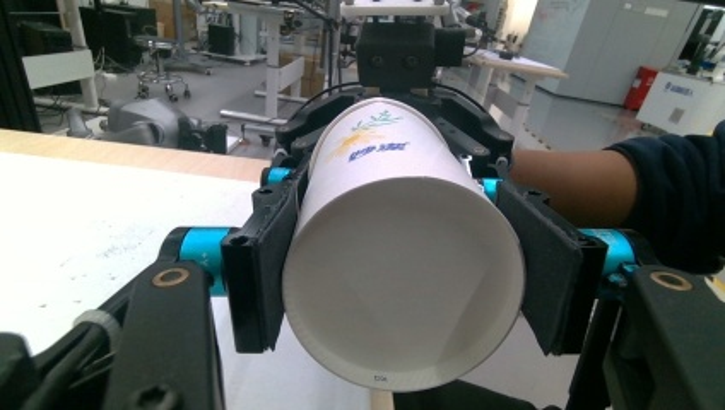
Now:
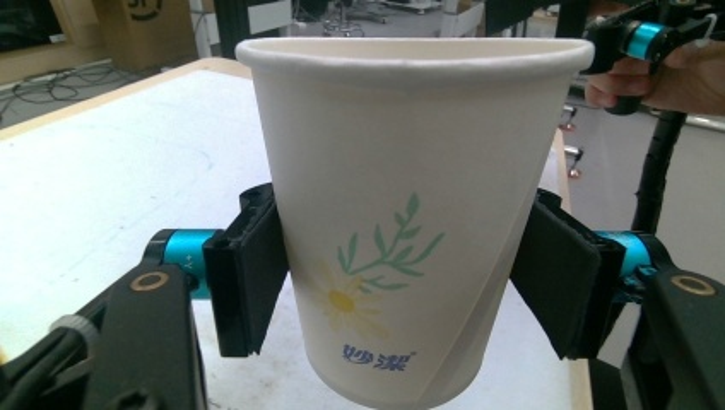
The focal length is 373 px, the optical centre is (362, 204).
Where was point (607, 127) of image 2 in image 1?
hidden
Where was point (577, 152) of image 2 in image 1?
hidden
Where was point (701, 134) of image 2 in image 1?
hidden
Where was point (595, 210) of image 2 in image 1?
hidden
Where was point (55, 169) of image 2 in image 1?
out of view
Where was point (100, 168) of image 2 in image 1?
out of view
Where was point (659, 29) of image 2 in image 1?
hidden
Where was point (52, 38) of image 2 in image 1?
out of view
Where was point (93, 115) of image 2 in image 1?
out of view
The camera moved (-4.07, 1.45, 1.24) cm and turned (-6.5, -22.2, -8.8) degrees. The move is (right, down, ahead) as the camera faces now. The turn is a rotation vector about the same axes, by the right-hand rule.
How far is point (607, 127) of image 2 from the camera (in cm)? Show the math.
Match in image 1: hidden, so can't triangulate
Depth by eye: about 209.1 cm
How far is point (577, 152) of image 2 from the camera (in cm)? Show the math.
Match in image 1: hidden, so can't triangulate
Depth by eye: about 175.1 cm
